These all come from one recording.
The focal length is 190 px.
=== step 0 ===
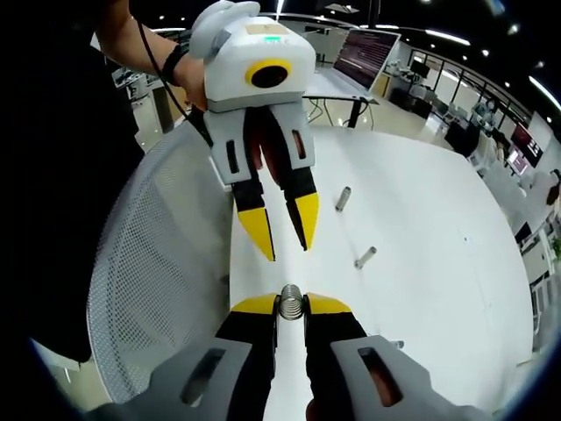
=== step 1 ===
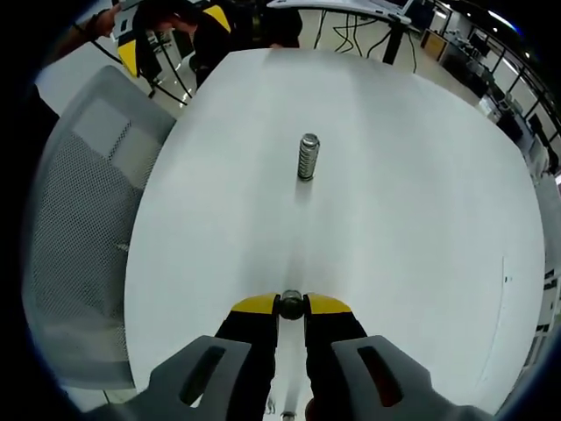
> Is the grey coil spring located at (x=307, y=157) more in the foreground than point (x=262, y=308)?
no
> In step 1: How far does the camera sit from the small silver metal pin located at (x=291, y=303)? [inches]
4.3 inches
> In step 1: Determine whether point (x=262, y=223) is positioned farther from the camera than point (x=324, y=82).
no
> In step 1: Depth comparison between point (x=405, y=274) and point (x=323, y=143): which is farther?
point (x=323, y=143)
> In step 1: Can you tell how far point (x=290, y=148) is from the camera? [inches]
7.8 inches
